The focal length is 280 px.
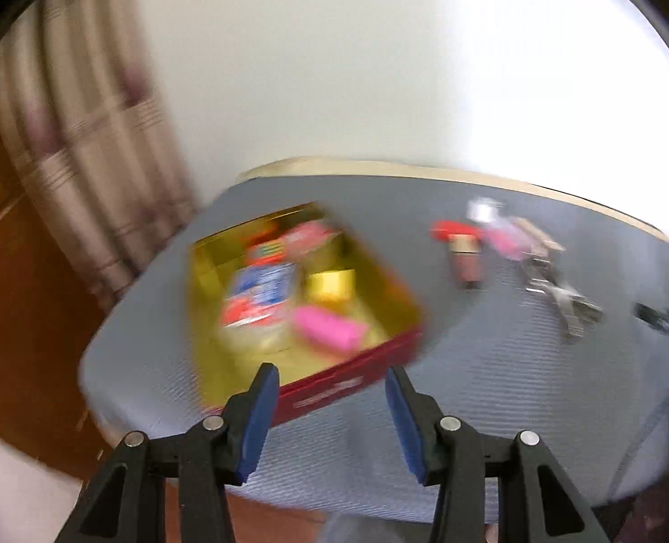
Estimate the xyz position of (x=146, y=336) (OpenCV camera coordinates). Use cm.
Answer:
(-24.3, 8.0, 29.3)

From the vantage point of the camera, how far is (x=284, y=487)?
0.17 m

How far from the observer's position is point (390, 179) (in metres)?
0.52

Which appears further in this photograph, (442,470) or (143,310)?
(143,310)

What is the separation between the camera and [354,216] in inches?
16.90

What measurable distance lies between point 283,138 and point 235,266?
1.263ft

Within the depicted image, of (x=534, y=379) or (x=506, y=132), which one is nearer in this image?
(x=534, y=379)

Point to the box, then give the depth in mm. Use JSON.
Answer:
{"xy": [367, 381], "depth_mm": 220}

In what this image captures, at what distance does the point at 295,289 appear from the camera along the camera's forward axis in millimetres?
270

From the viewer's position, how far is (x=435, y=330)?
262mm

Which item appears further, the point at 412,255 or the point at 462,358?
the point at 412,255

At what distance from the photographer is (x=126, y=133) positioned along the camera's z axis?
1.677 ft

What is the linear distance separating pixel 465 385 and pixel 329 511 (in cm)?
15.7

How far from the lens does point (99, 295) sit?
53.7cm

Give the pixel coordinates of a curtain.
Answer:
(78, 132)

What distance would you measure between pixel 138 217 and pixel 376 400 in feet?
2.46

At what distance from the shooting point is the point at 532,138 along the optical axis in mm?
410

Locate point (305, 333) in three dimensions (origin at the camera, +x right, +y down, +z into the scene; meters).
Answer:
(-0.026, 0.055, 0.245)

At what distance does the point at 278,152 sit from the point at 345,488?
0.66 m
